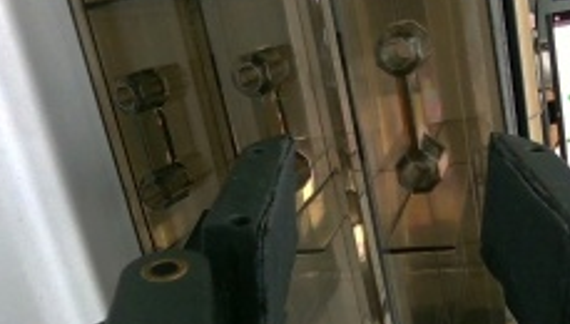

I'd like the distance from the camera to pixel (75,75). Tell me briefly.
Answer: Looks like 145 mm.
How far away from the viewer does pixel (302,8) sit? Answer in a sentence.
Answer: The camera is 122 mm from pixel (302,8).
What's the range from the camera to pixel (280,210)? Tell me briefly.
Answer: Somewhere near 84 mm.
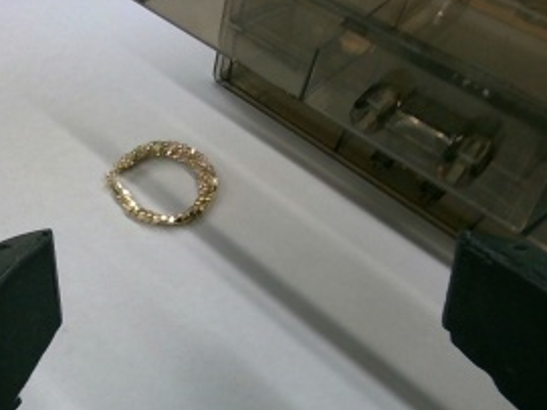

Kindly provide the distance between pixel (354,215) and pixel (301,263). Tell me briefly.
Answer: 40 mm or so.
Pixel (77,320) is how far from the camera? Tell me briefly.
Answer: About 144 mm.
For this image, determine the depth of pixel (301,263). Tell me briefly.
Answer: Approximately 185 mm.
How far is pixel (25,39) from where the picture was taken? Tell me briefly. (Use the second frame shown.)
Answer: Looks like 237 mm.
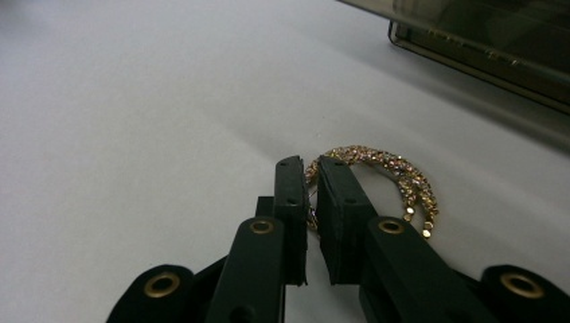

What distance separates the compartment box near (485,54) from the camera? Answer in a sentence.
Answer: Its depth is about 119 mm.
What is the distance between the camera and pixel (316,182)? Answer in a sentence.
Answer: It's about 101 mm away.
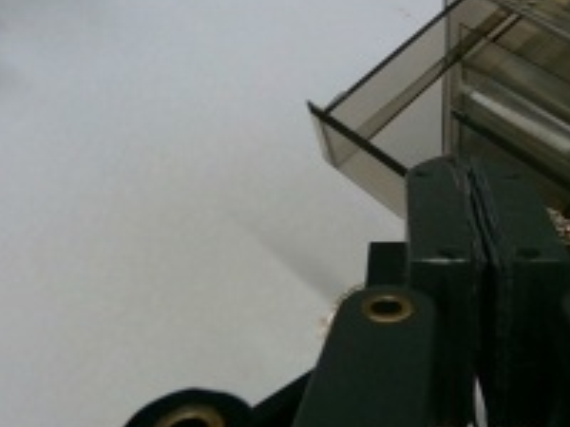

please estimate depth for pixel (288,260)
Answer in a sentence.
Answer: I'd say 273 mm.
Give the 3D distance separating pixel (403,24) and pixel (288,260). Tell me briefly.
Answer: About 159 mm.
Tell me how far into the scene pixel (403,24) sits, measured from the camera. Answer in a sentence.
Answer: The camera is 342 mm from pixel (403,24).
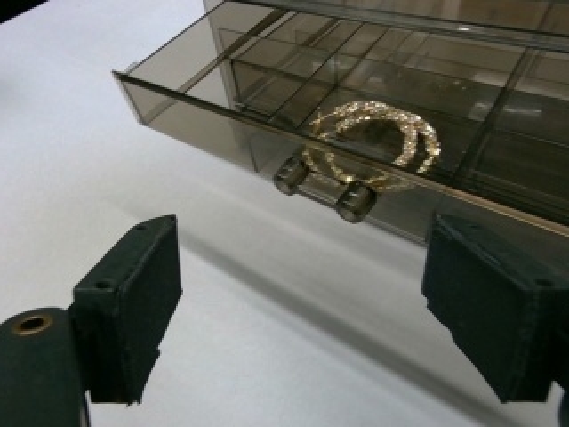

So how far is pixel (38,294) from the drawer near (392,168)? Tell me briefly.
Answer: Just about 209 mm.
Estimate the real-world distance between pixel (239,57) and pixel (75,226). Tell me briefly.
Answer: approx 150 mm
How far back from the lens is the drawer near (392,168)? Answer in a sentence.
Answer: It's 115 mm away.
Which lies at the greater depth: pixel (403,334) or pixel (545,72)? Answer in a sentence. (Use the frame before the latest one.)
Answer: That's pixel (545,72).
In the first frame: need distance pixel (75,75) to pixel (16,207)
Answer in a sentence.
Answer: They're about 37 mm apart.
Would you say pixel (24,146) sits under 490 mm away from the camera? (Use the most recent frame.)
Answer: yes
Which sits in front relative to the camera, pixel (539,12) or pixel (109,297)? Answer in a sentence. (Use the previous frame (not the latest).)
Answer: The closer one is pixel (539,12).
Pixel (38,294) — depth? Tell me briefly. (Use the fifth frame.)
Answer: 216 mm.
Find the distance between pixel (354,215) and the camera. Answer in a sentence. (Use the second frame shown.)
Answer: The camera is 210 mm from pixel (354,215).
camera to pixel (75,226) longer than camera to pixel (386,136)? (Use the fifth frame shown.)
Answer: yes
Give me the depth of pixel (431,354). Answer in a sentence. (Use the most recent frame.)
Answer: That's 172 mm.
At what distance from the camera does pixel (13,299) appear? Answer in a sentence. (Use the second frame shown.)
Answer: It's about 69 mm away.
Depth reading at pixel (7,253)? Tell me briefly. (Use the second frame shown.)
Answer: 75 mm, roughly.
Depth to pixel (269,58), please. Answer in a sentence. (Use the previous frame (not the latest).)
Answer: Pixel (269,58) sits about 346 mm away.
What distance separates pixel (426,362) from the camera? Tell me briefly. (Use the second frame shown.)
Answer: About 170 mm from the camera.
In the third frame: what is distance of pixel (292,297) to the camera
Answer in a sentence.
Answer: Its depth is about 100 mm.
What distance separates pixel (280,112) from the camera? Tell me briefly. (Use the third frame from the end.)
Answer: Around 140 mm.
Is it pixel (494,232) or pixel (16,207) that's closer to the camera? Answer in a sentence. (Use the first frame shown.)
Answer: Pixel (494,232) is closest.
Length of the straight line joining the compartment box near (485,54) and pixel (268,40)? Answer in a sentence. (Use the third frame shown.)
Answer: It's about 106 mm.
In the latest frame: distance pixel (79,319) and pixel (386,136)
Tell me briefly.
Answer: Best guess: 131 mm.
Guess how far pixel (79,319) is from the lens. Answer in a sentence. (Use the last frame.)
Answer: The depth is 66 mm.
